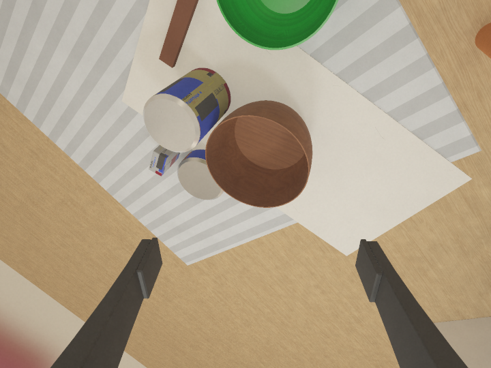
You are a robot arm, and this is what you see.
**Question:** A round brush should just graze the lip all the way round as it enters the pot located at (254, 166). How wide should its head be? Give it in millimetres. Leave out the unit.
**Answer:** 133

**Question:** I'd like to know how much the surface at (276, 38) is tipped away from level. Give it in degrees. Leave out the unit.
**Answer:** 68

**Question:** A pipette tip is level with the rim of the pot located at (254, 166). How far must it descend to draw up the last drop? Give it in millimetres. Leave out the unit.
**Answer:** 77

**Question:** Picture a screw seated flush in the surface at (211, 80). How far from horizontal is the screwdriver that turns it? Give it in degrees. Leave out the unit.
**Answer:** 0

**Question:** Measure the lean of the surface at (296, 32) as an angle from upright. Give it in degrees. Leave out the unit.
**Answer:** 28

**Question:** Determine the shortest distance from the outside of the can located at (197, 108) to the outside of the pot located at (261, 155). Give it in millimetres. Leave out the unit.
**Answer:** 5

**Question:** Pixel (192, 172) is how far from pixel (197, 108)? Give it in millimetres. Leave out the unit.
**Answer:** 162

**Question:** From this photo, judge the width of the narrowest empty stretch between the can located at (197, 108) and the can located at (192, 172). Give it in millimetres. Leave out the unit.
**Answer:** 57

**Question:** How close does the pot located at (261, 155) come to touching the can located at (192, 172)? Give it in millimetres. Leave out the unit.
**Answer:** 28

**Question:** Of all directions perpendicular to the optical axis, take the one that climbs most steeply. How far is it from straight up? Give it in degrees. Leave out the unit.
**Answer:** 49

